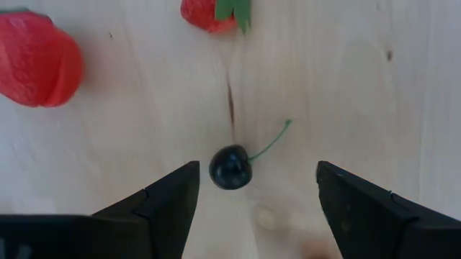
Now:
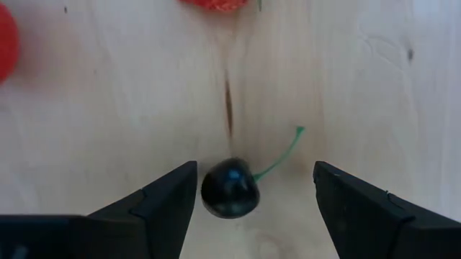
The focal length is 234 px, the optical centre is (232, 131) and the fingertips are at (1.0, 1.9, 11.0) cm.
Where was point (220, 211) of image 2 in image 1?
[223, 184]
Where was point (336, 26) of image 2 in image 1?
[320, 34]
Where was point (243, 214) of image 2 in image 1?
[240, 186]
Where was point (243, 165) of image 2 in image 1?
[240, 150]
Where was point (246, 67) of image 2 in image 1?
[244, 72]
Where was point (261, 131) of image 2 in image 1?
[257, 123]
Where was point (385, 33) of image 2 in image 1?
[365, 37]
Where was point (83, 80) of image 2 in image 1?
[127, 87]
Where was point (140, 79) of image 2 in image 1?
[164, 85]
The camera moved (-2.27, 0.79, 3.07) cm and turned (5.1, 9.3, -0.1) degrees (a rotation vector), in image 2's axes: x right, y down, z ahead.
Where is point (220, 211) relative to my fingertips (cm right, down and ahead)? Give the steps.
Same point in image 1: (223, 184)
Lens distortion: small
With the camera's turn undone = (223, 184) rotated by (-5.1, -9.3, 0.1) degrees = (184, 208)
Shift in x = 184 - 220 = -36 px
Pixels from centre = 184 - 232 = -48 px
Depth = (focal length * move right - pixels from centre * move ahead) / shift = (234 * (-2.27) - (-48) * 3.07) / (-36) = (-531.18 - (-147.36)) / (-36) = -383.82 / (-36) = 10.7 cm
Right of the camera = (x - centre x) * depth / focal length = (220 - 232) * 10.7 / 234 = -0.5 cm
Down from the camera = (y - centre y) * depth / focal length = (211 - 131) * 10.7 / 234 = 3.7 cm
Offset = (right, down, depth) - fingertips = (-0.5, 3.7, 10.7) - (1.0, 1.9, 11.0) = (-1.5, 1.8, -0.3) cm
Between the fingers? maybe
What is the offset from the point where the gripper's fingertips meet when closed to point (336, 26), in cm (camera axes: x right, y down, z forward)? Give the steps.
Same point in image 1: (320, 34)
Lens distortion: small
With the camera's turn undone = (320, 34) rotated by (-5.1, -9.3, 0.1) degrees = (277, 61)
Shift in x = 277 - 336 = -59 px
Pixels from centre = 277 - 232 = 45 px
Depth = (focal length * move right - pixels from centre * move ahead) / shift = (234 * (-2.27) - 45 * 3.07) / (-59) = (-531.18 - 138.15) / (-59) = -669.33 / (-59) = 11.3 cm
Right of the camera = (x - centre x) * depth / focal length = (336 - 232) * 11.3 / 234 = 5.0 cm
Down from the camera = (y - centre y) * depth / focal length = (26 - 131) * 11.3 / 234 = -5.1 cm
Offset = (right, down, depth) - fingertips = (5.0, -5.1, 11.3) - (1.0, 1.9, 11.0) = (4.0, -7.0, 0.3) cm
Between the fingers? no
